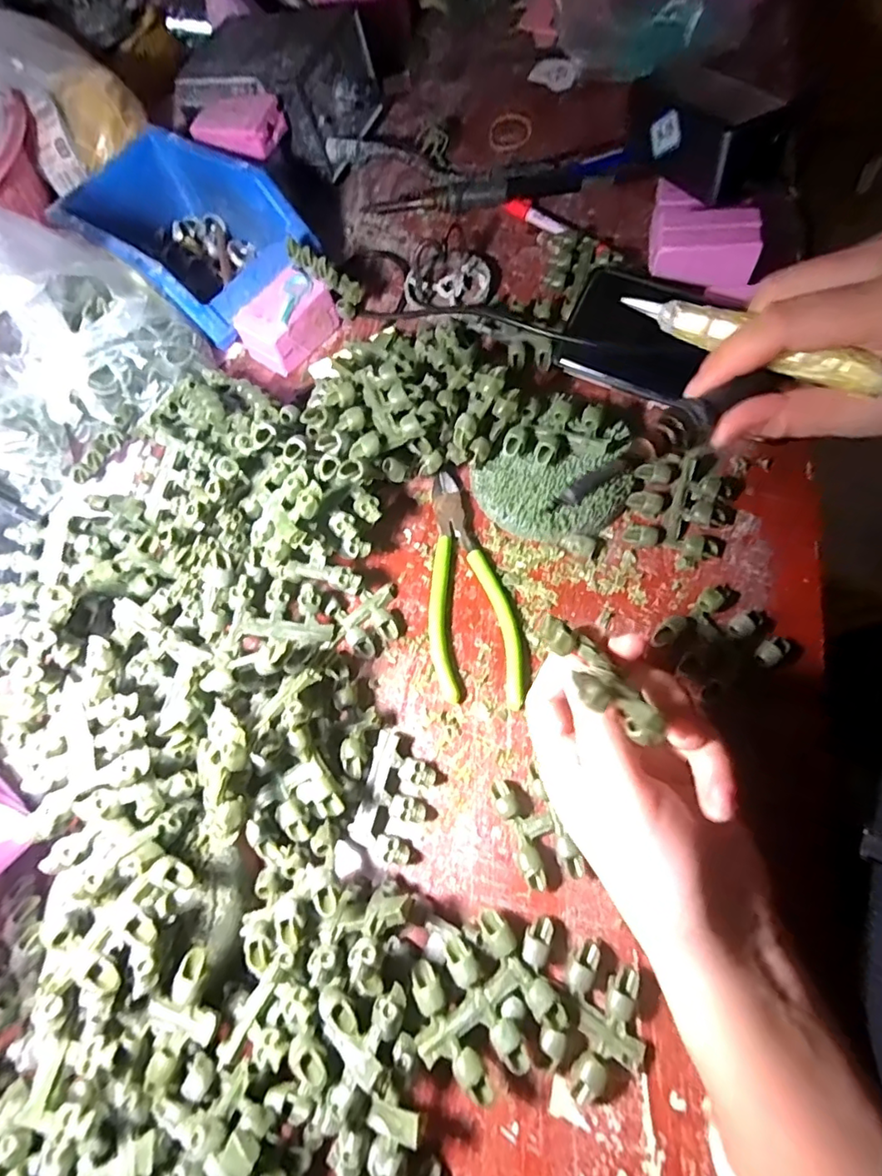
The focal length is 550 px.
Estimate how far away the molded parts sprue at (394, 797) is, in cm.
30.1
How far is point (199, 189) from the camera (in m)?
0.417
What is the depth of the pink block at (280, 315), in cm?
43.4
